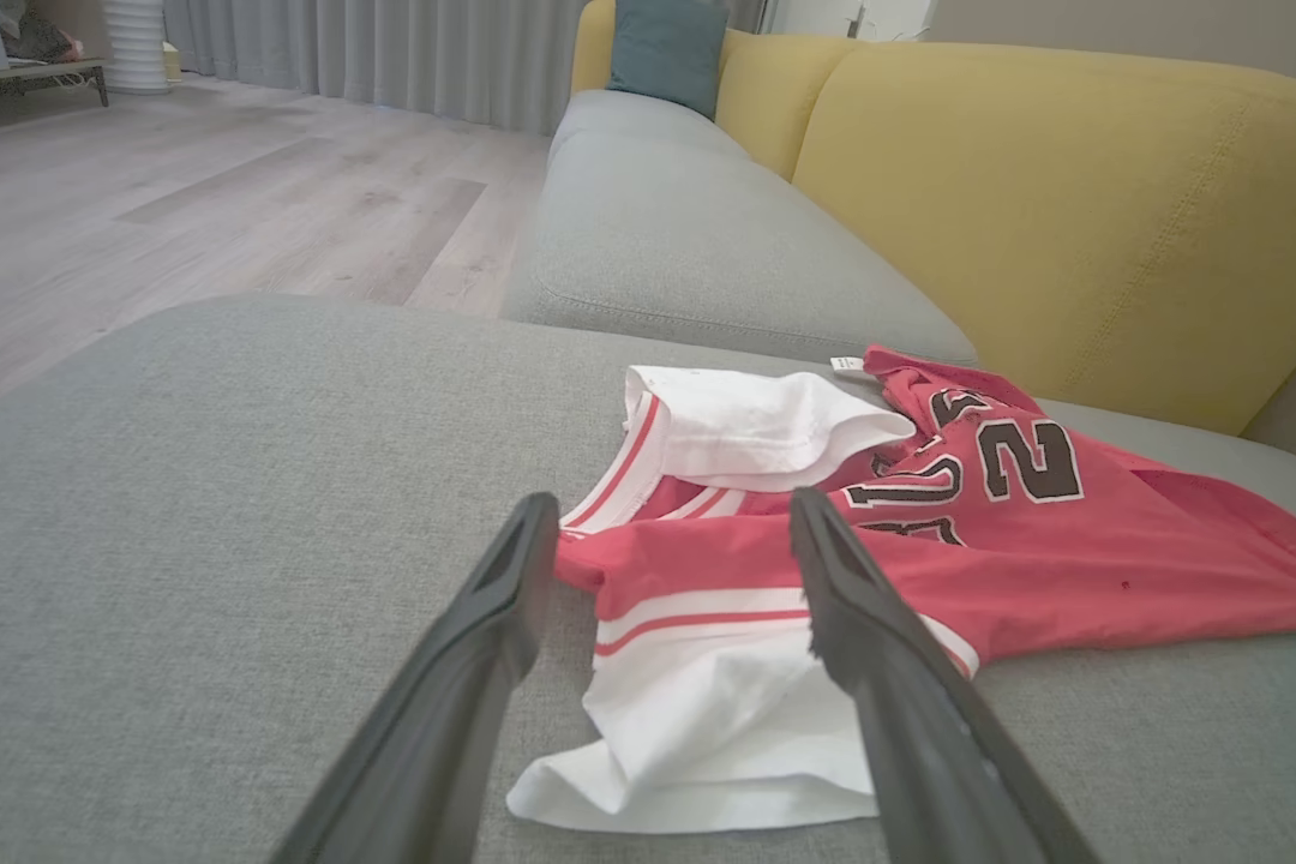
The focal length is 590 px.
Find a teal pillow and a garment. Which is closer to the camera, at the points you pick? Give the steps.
Teal pillow: pixel (667, 40), depth ≈ 228.5 cm
Garment: pixel (1051, 544), depth ≈ 27.8 cm
Depths: 27.8 < 228.5
Closer: garment
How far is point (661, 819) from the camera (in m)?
0.166
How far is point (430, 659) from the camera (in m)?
0.070
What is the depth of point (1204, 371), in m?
0.616
